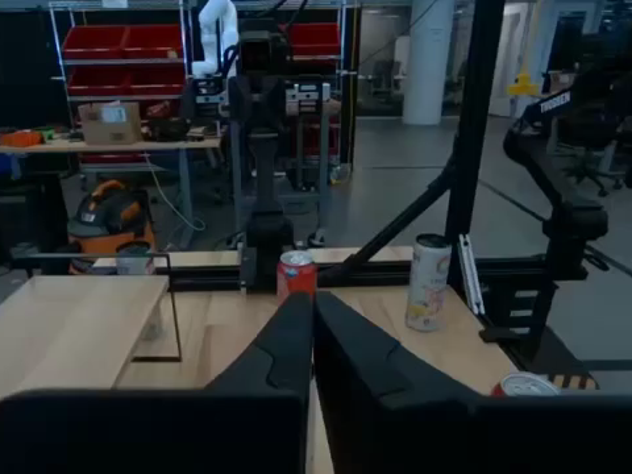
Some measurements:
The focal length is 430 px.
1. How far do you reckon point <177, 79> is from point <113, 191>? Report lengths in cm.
160.1 cm.
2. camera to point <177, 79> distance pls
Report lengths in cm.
355.9 cm.
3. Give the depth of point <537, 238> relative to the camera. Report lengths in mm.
3243 mm.
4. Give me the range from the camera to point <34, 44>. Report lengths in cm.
355.4 cm.
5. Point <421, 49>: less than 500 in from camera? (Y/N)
Y.
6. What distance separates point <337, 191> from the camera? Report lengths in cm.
414.9 cm.
